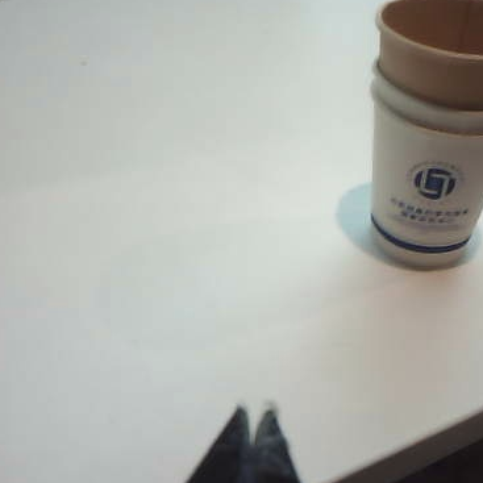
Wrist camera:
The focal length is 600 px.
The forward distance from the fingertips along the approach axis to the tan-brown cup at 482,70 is sixteen centimetres.
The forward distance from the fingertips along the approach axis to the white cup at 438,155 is seventeen centimetres.
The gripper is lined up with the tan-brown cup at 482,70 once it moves seven centimetres right and one centimetre up.
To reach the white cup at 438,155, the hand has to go right.
